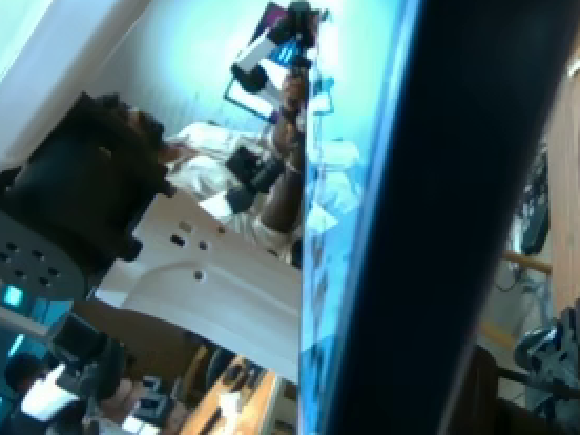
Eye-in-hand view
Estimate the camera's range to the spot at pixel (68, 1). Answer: Estimated at 26.4 centimetres.
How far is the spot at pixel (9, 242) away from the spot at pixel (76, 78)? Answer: They're about 11.1 centimetres apart.
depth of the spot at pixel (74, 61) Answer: 28.7 centimetres from the camera.
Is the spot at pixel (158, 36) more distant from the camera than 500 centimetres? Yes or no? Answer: No
